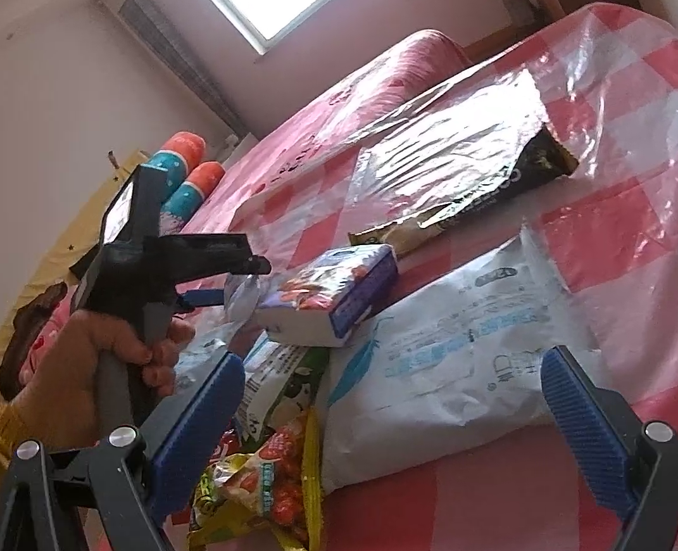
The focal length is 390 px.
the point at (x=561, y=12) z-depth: 1012 millimeters
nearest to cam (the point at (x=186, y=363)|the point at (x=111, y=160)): the point at (x=186, y=363)
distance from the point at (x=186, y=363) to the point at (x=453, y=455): 253 millimeters
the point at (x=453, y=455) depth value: 142 millimeters
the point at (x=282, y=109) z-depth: 2857 millimeters
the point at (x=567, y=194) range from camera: 176 millimeters
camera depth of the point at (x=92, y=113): 2272 millimeters
